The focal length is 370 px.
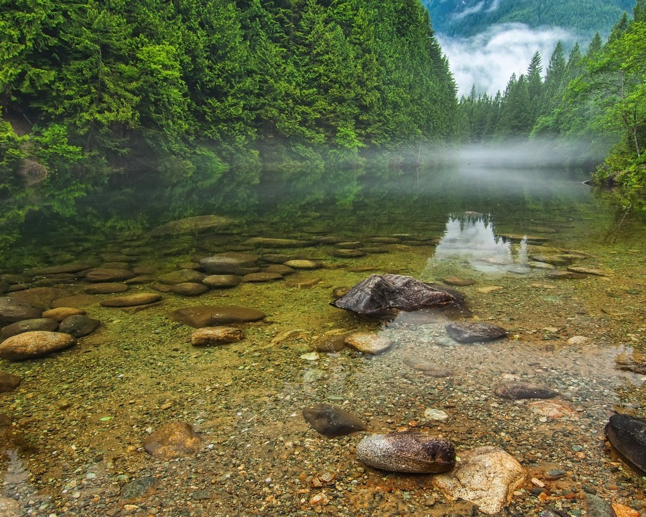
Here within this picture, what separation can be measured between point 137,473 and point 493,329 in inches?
147

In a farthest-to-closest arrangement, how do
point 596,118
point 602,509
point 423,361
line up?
point 596,118 > point 423,361 > point 602,509

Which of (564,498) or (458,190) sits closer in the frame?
(564,498)

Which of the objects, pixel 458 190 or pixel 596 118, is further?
pixel 596 118

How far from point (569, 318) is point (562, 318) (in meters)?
0.10

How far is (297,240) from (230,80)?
31.2 meters

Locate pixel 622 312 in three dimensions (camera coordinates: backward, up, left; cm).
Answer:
(-482, -70, -386)

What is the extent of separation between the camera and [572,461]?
2430 millimetres

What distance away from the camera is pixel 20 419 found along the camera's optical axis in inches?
117

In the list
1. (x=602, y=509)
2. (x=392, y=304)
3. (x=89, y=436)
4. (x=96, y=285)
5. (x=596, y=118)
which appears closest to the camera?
(x=602, y=509)

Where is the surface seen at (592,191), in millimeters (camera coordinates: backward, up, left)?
(-22266, 3981, -16029)

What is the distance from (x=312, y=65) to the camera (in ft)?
145

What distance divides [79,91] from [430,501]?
30.2m

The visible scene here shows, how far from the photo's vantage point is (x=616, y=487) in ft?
7.20

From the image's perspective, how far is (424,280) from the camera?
21.3 feet

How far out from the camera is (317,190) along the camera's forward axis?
2230 cm

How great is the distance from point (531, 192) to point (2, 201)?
26.5 meters

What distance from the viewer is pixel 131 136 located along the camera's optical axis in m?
29.5

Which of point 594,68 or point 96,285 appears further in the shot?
point 594,68

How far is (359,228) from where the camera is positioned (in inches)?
446

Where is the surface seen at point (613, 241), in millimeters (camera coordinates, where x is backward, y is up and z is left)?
(-8992, 406, -6983)

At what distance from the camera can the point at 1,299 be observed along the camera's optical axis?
5195 millimetres

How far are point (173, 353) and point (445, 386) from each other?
2.84m
